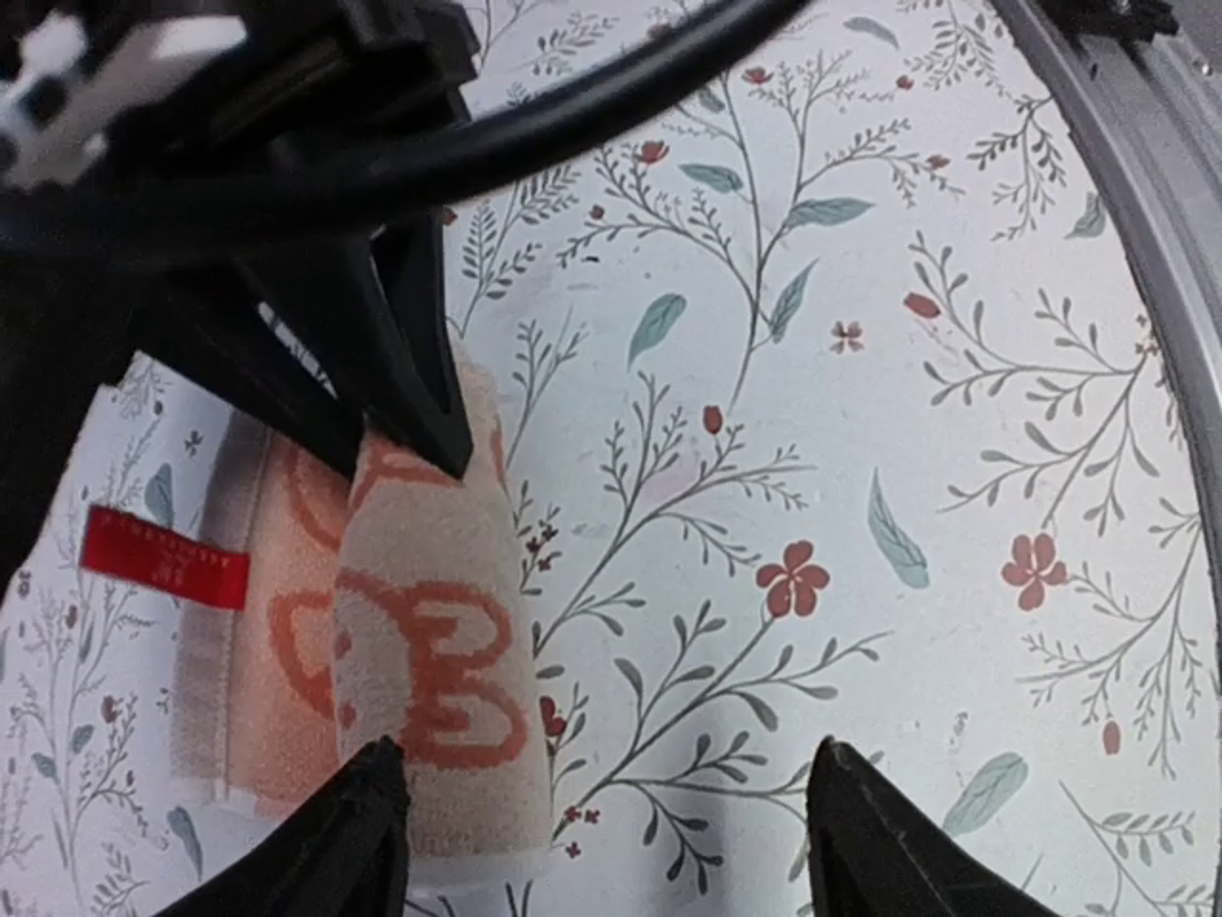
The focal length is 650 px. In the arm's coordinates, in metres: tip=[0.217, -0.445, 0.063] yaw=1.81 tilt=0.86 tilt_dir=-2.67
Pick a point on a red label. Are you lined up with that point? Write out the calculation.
Red label: at (128, 549)
Where the gripper would land, going straight down: (670, 751)
Gap right in the picture: about -0.100 m
Gap up in the picture: about 0.036 m
Picture right, in the arm's axes = (cos(yaw), sin(yaw)) = (cos(1.81), sin(1.81)) = (-0.237, 0.972)
Picture up, in the arm's axes = (-sin(yaw), cos(yaw)) = (-0.972, -0.237)
Move = gap right * picture right + gap up * picture up = -0.100 * (-0.237, 0.972) + 0.036 * (-0.972, -0.237) = (-0.011, -0.106) m
Goal = tip + move = (0.217, -0.445) + (-0.011, -0.106) = (0.206, -0.551) m
Distance to move = sqrt((-0.011)^2 + (-0.106)^2) = 0.107 m
Lined up (within 0.02 m)? 0.107 >= 0.02, so no
